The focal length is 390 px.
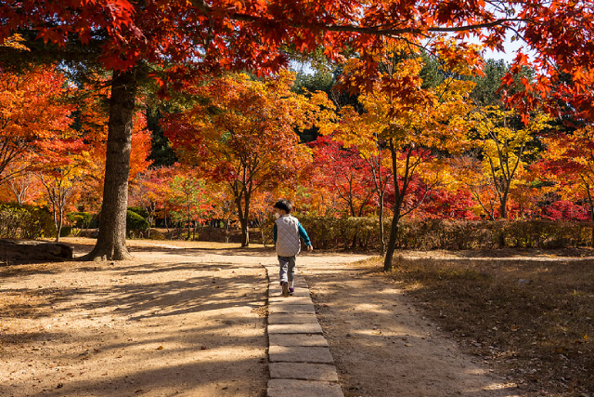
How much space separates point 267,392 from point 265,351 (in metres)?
0.88

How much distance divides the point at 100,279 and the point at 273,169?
7.79m

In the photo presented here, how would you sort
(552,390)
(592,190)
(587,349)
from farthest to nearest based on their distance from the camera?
(592,190), (587,349), (552,390)

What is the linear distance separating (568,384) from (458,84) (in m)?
6.03

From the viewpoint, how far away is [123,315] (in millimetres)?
4930

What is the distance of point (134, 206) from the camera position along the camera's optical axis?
2362 centimetres

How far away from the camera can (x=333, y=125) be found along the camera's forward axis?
1179 cm

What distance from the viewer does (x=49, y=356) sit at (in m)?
3.71

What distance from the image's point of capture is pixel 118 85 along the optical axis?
8.67m

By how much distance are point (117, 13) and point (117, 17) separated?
73mm

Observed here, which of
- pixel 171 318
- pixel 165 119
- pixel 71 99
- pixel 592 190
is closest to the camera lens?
pixel 171 318

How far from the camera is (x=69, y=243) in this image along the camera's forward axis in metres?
13.7

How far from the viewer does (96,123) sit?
12.9 m

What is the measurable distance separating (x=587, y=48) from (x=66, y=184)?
1666 centimetres

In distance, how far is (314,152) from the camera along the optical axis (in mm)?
16438

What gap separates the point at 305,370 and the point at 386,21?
4.01m

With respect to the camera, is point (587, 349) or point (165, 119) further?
point (165, 119)

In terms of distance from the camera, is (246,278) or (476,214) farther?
(476,214)

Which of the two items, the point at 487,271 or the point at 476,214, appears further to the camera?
the point at 476,214

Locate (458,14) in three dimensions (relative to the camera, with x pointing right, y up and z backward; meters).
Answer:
(1.96, 2.22, -4.67)

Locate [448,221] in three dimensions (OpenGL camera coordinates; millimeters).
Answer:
(5463, -835, -13906)

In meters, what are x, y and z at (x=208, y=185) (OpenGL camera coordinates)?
(-4.57, 0.67, -19.94)

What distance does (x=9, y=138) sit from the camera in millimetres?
11266
